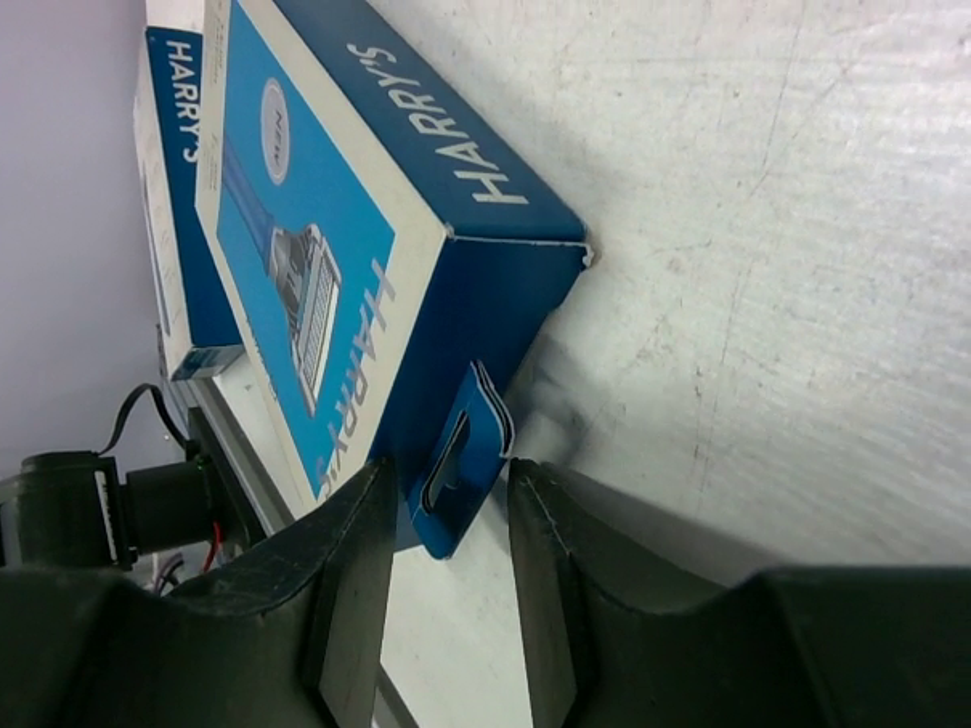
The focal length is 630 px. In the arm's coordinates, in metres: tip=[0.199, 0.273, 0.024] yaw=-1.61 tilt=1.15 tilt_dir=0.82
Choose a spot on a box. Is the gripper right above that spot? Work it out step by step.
Box: at (395, 255)
Going straight down, the gripper lands at: (441, 462)
Gap right in the picture ≈ 0.007 m (as if seen from straight overhead; perspective puts the point's pixel left of the landing spot)
Gap up in the picture ≈ 0.048 m
Picture right, in the arm's axes = (cos(yaw), sin(yaw)) = (cos(-1.61), sin(-1.61)) = (-0.039, -0.999)
Picture up, in the arm's axes = (-sin(yaw), cos(yaw)) = (0.999, -0.039)
Move = gap right · picture right + gap up · picture up = 0.007 · (-0.039, -0.999) + 0.048 · (0.999, -0.039) = (0.048, -0.009) m
Goal = tip + move = (0.199, 0.273) + (0.048, -0.009) = (0.247, 0.264) m
Distance to move = √(0.048² + (-0.009)²) = 0.049 m
Lined up (within 0.02 m)? 0.049 ≥ 0.02, so no
